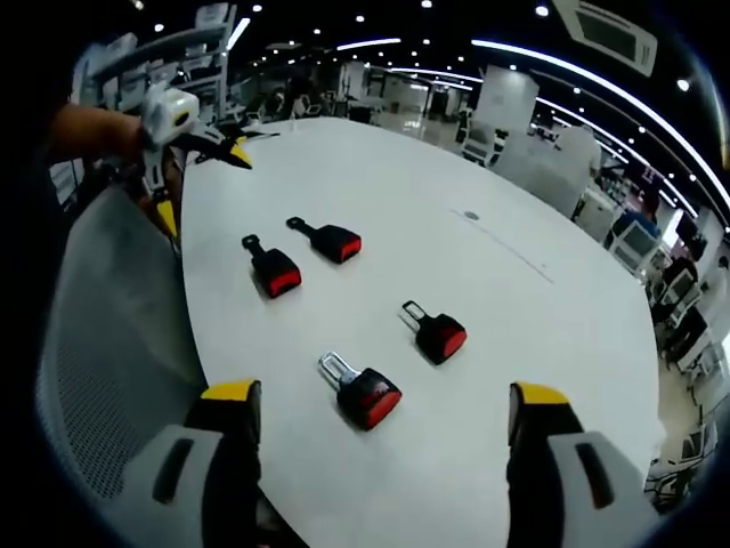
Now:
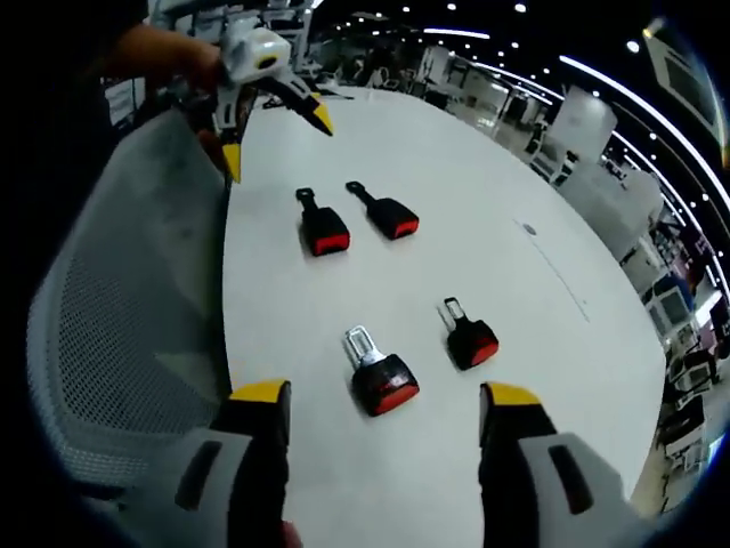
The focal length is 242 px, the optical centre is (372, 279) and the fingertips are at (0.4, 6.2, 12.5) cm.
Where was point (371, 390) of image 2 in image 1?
[357, 406]
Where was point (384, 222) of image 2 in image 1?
[329, 248]
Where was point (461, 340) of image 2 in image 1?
[428, 338]
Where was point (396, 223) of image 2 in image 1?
[340, 246]
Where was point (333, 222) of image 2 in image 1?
[282, 261]
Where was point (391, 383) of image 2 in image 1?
[374, 394]
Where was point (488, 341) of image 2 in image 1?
[455, 331]
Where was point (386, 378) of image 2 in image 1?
[367, 392]
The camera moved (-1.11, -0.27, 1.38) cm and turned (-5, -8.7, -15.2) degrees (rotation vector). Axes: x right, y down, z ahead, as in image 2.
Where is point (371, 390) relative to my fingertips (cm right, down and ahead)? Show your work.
Match in image 1: (357, 406)
Lens distortion: too large to triangulate
Depth by eye ~ 19.2 cm
Right of the camera ~ 0.0 cm
Down from the camera ~ 9.5 cm
From the fingertips = (right, down, depth) - fingertips = (0.0, 9.5, 19.2) - (0.4, 6.2, 12.5) = (-0.4, 3.3, 6.7) cm
If I closed now, would that point be between the fingertips? no
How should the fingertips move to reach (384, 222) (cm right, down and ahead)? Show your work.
Match in image 1: (329, 248)
Lens distortion: small
Without the rotation = (329, 248) rotated by (5, 8.7, 15.2) degrees = (378, 222)
Disparity in x = 378 - 384 = -6 px, too small to triangulate
Depth by eye ~ 33.8 cm
Right of the camera ~ 1.8 cm
Down from the camera ~ -8.2 cm
From the fingertips = (right, down, depth) - fingertips = (1.8, -8.2, 33.8) - (0.4, 6.2, 12.5) = (1.4, -14.4, 21.3) cm
If I closed now, would that point be between the fingertips? no
